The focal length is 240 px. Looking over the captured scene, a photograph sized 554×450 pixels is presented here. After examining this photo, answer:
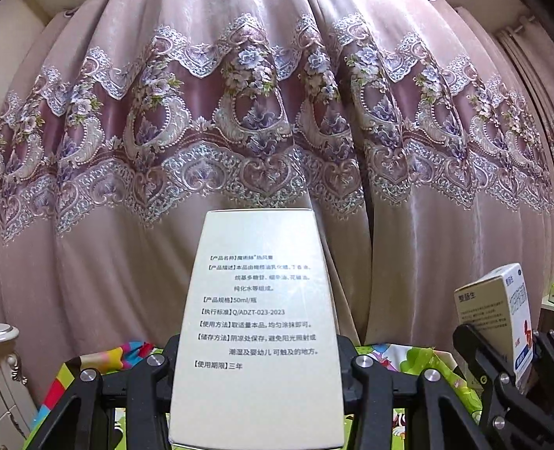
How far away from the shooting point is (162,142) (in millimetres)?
523

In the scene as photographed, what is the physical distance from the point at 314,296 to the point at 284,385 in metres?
0.032

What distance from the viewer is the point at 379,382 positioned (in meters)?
0.062

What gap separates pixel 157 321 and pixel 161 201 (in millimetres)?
339

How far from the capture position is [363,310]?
63.7cm

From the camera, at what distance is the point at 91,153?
0.514m

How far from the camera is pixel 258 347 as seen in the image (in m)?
0.067

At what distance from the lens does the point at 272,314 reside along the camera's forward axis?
2.95 inches

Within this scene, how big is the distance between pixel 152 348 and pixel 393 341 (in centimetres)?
73.9

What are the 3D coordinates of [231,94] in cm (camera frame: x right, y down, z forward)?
(-11.3, -35.0, 56.7)

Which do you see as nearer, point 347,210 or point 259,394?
point 259,394

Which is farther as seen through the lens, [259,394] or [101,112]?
[101,112]

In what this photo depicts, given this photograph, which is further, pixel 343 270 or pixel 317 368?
pixel 343 270

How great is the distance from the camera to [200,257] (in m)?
0.092

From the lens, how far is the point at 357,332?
2.145 feet

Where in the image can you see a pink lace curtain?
(146, 117)

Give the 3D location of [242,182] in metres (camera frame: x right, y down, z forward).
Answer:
(-0.082, -0.104, 0.577)

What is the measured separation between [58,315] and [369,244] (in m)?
0.919

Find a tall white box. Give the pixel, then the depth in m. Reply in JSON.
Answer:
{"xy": [259, 325], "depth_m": 0.072}
